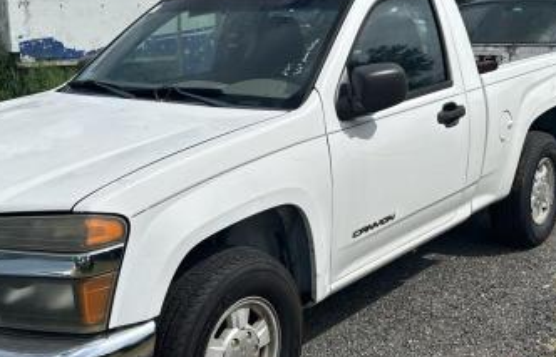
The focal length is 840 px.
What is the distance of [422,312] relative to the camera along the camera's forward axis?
4.68 m

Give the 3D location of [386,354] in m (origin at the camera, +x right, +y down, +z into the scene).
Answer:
(0.53, 0.87, 4.17)

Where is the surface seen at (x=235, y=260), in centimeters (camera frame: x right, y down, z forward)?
(-16, 30, 310)

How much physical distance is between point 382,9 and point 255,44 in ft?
2.29

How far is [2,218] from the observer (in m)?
2.70

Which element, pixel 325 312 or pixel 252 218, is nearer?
pixel 252 218

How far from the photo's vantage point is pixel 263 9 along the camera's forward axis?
4.25m

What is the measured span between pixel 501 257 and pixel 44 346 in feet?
12.1

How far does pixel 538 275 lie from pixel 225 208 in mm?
2872

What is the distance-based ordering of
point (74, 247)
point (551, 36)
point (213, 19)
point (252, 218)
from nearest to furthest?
point (74, 247) → point (252, 218) → point (213, 19) → point (551, 36)

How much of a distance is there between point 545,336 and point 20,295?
278 cm

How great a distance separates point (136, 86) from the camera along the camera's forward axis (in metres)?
4.14

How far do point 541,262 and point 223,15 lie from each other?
2677 millimetres

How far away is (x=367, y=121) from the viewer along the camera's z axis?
150 inches

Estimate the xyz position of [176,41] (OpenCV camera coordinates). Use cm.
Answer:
(-53, -72, 442)

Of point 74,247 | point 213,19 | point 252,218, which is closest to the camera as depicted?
point 74,247

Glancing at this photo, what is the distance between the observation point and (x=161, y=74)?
13.6ft

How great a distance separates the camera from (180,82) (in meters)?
3.99

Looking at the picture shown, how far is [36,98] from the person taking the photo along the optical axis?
4.36 meters

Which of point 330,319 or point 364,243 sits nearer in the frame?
point 364,243

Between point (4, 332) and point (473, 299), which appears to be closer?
point (4, 332)

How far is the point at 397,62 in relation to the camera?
4.27 m

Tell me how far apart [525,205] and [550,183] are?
51cm
